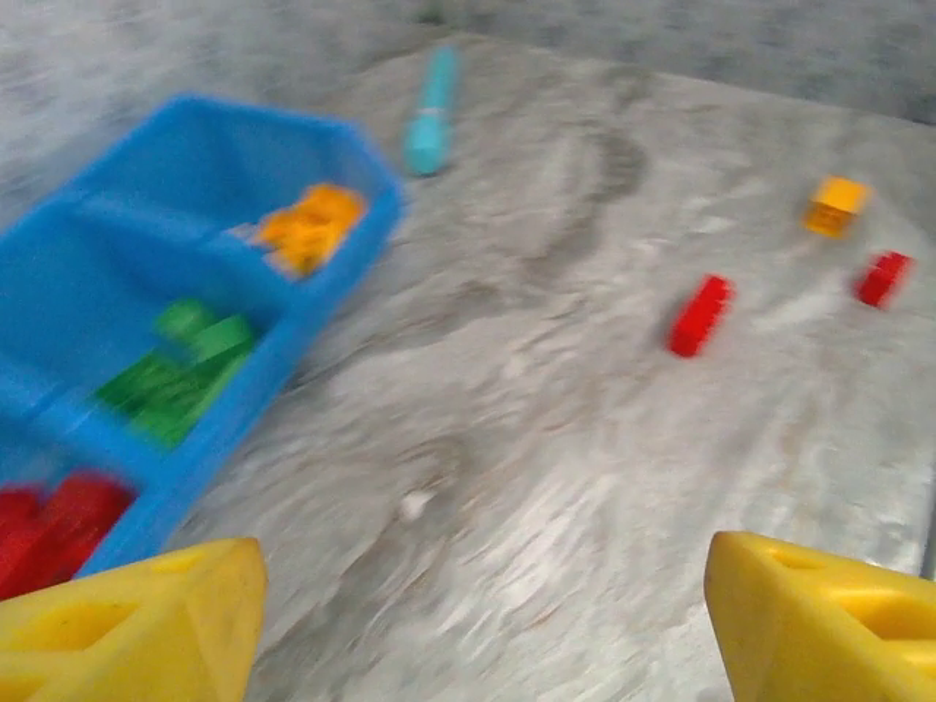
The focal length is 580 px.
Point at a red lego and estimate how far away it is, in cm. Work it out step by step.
Location: (693, 328)
Edge pixels: (677, 354), (723, 278)
Apparent size = √((723 − 677)² + (354 − 278)²) = 89 px
Real size ≈ 7.0 cm
Depth = focal length × real size ÷ apparent size = 580 × 7.0 ÷ 89 = 45.6 cm
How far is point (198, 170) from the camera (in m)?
0.569
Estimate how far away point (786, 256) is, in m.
0.492
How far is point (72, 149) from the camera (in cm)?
52.8
